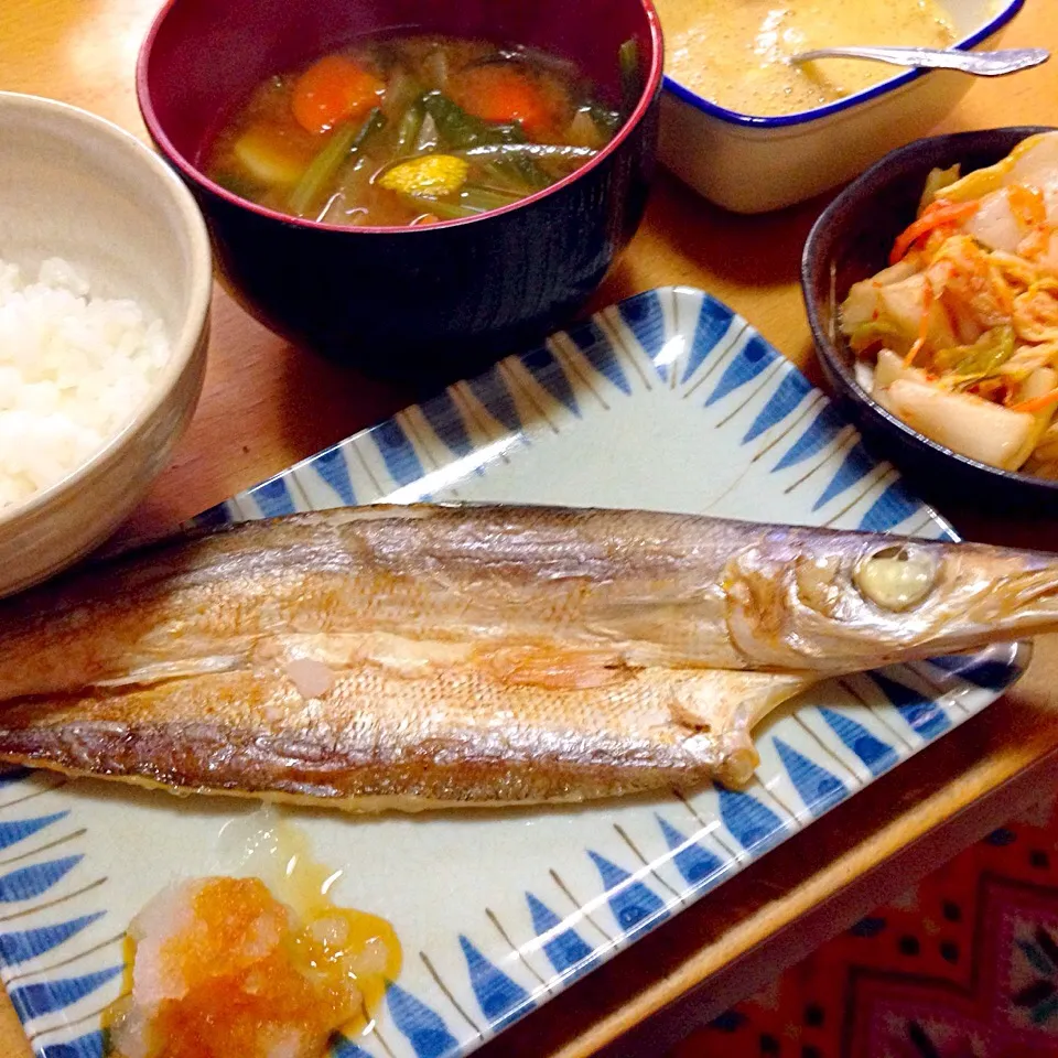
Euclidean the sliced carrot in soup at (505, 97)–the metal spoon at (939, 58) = 4.2 inches
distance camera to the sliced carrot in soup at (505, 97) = 14.3 inches
